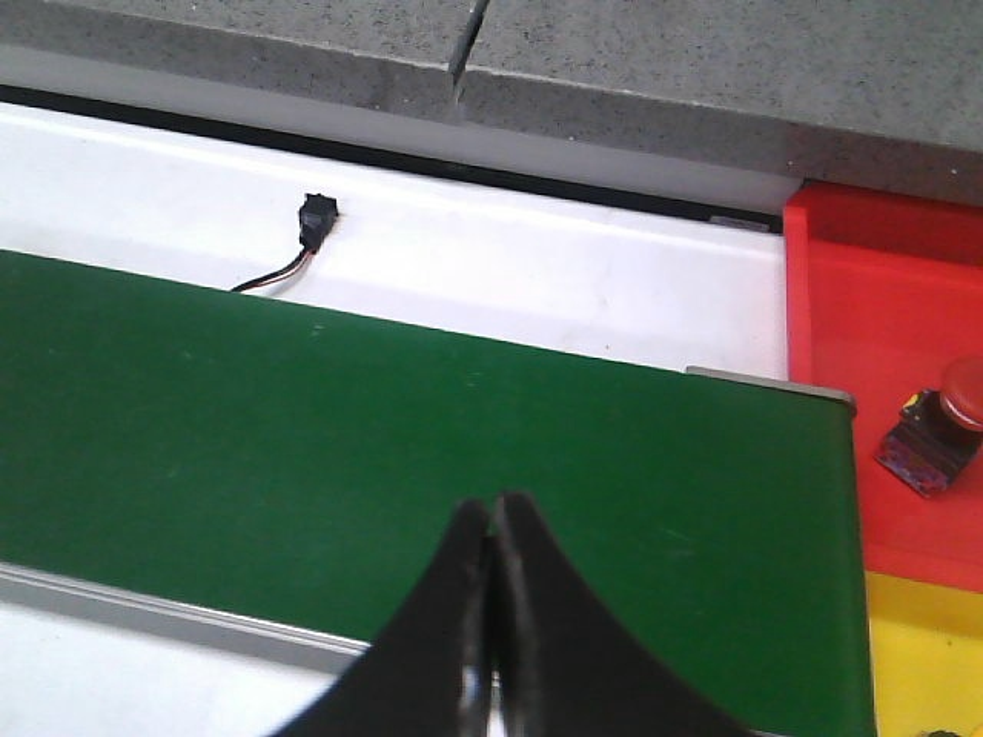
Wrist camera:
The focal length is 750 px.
Given the gripper's current pointing direction, how far ahead of the fingertips is the red button?
Roughly 23.1 cm.

How much farther forward along the gripper's axis is the yellow tray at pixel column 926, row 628 than the fingertips?
19.3 cm or so.

hmm, the yellow tray... left of my hand or right?
That's right.

